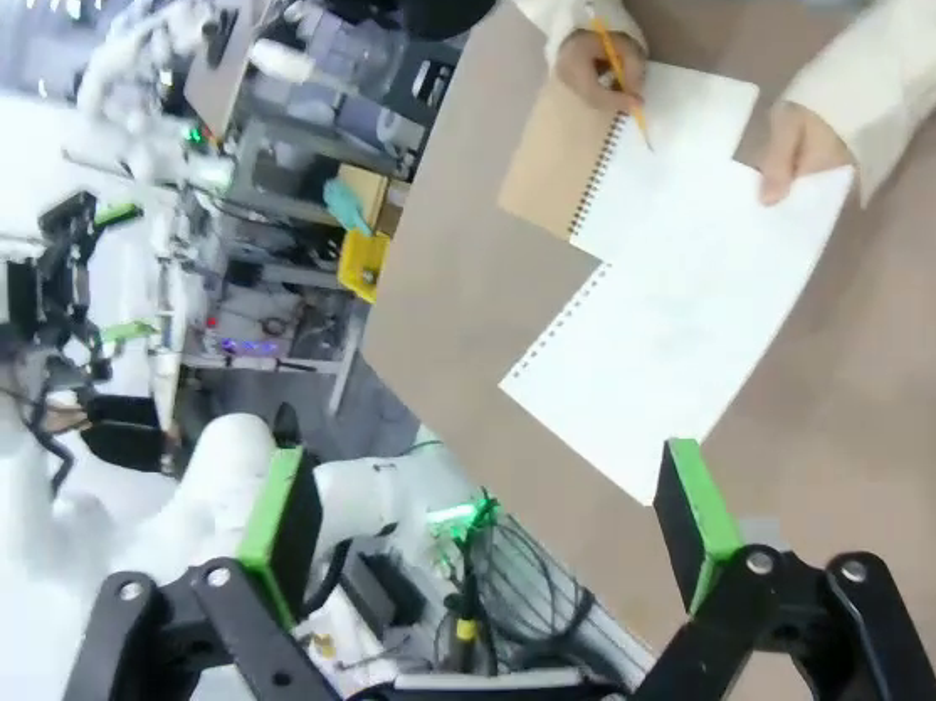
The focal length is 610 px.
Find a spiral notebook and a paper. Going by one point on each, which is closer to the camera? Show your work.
Spiral notebook: pixel (583, 179), depth: about 62.8 cm
Paper: pixel (674, 363), depth: about 31.9 cm
Depths: 31.9 < 62.8
Closer to the camera: paper
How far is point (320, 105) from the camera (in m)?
2.989
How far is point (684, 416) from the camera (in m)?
0.294
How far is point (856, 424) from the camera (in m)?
0.411
